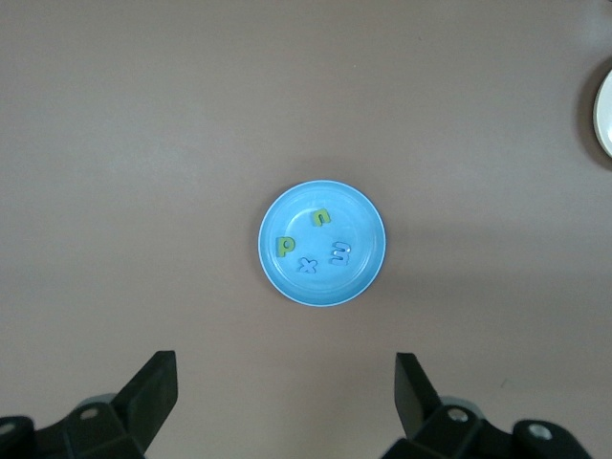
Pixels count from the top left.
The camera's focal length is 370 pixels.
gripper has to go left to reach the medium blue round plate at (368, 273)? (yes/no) No
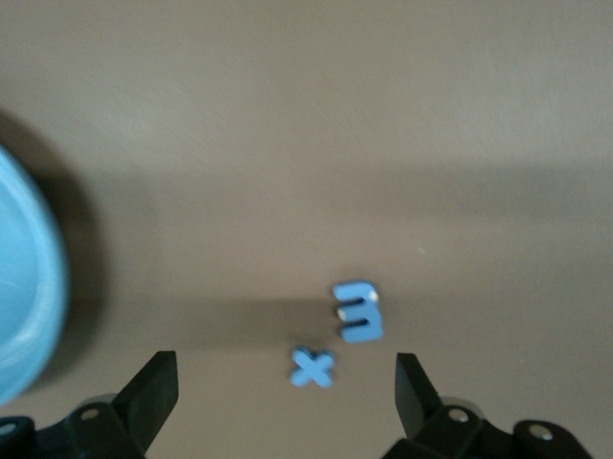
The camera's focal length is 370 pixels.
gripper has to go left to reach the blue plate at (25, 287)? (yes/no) Yes
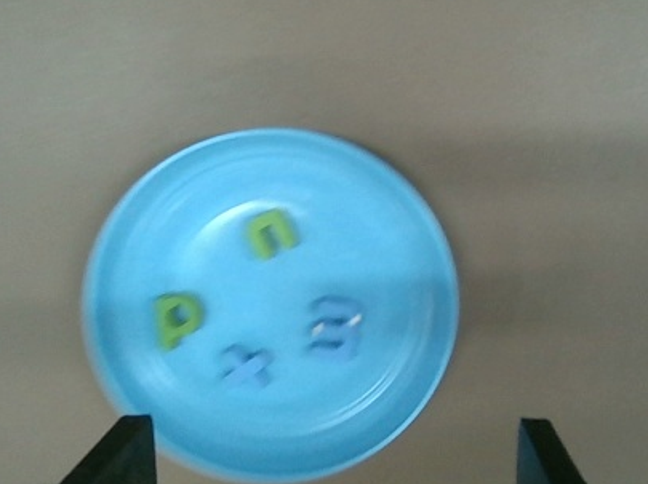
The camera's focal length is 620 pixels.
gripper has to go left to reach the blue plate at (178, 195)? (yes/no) Yes
